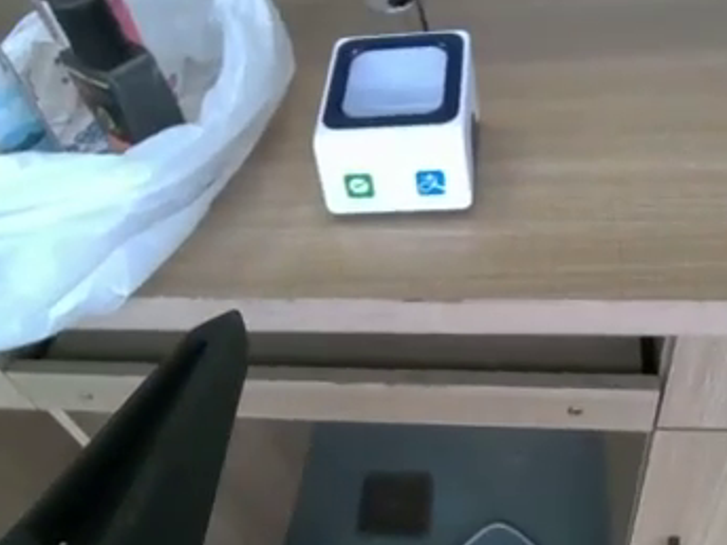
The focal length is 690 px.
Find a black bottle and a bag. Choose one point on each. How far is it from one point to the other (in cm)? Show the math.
Black bottle: pixel (127, 94), depth ≈ 41.7 cm
Bag: pixel (32, 233), depth ≈ 38.2 cm
Difference across the image ≈ 9.8 cm
Depth difference = 41.7 - 38.2 = 3.5 cm
Distance = √(difference across the image² + depth difference²) = √(9.8² + 3.5²) = 10.4 cm
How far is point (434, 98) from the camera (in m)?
0.450
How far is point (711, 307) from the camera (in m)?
0.405
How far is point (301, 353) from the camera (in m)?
0.514
